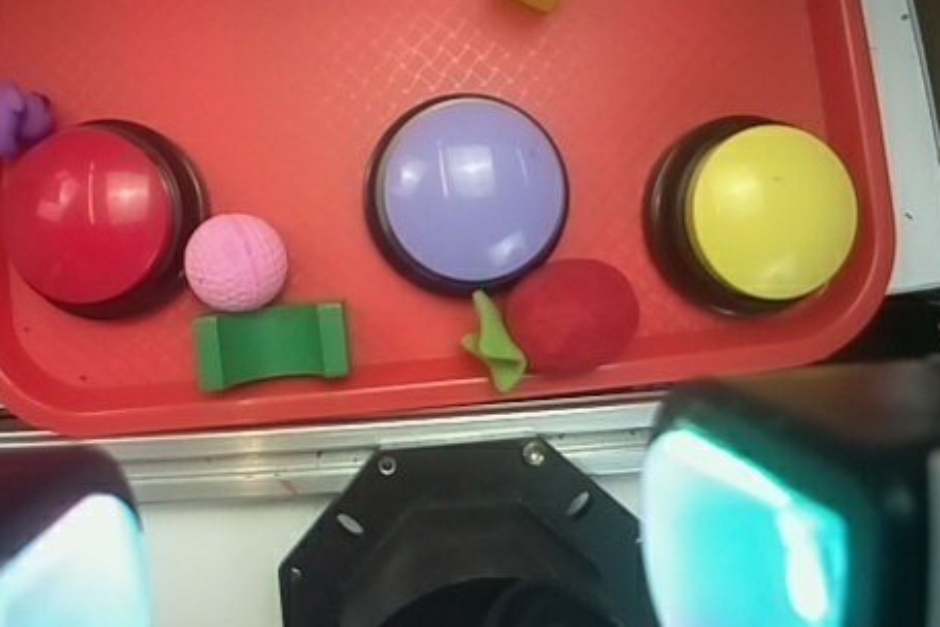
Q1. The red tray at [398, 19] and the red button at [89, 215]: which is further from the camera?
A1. red tray

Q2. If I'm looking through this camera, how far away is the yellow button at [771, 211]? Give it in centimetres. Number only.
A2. 25.9

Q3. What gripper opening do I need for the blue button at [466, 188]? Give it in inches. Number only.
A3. 3.0

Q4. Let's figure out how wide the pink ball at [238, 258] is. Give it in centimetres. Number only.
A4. 4.0

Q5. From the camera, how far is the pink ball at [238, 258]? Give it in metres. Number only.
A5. 0.261

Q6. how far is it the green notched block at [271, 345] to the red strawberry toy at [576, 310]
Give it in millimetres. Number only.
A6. 121

